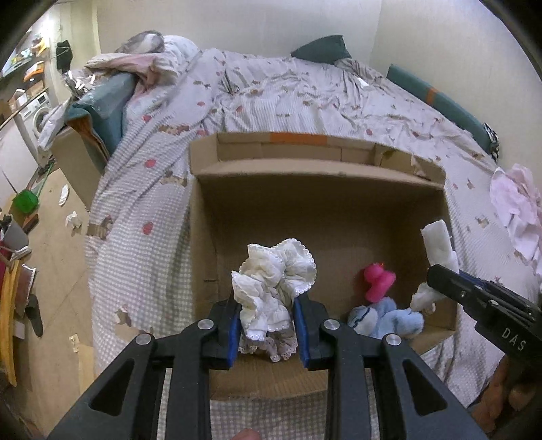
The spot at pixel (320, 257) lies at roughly 256 mm from the camera.
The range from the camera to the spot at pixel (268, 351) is 198 mm.
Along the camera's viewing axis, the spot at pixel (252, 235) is 254 mm out.
